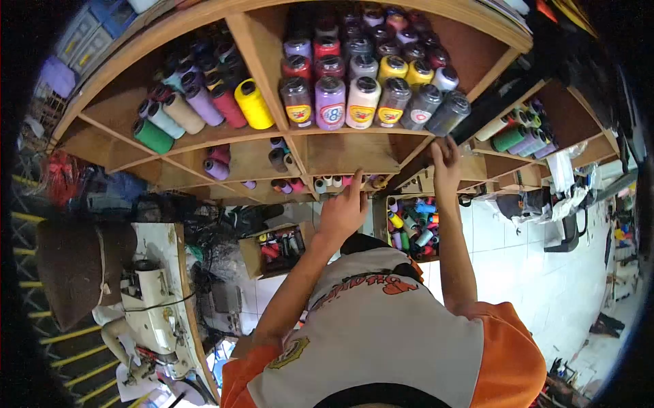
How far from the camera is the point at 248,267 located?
1.037 m

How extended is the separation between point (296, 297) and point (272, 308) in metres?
0.056

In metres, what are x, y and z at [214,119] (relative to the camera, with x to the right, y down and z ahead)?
(-0.234, -0.179, 0.342)

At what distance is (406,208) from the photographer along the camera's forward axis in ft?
3.696

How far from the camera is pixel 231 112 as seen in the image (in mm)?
320

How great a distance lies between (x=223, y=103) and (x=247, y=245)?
89.8 cm

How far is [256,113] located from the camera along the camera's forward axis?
1.029ft

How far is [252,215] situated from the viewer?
133.6 centimetres

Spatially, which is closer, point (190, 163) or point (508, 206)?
point (190, 163)

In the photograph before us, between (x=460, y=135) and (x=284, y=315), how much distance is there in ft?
2.089

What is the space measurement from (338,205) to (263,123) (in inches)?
8.03

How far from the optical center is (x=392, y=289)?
0.283 meters

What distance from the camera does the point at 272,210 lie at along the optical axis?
4.472ft

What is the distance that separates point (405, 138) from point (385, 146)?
0.282 feet

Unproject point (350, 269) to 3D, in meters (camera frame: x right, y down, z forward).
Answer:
(0.040, 0.126, 0.428)

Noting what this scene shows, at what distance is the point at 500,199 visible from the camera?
1.340 m

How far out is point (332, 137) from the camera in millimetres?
656

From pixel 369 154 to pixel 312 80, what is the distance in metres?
0.448

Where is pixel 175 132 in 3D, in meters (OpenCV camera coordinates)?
(-0.342, -0.168, 0.340)
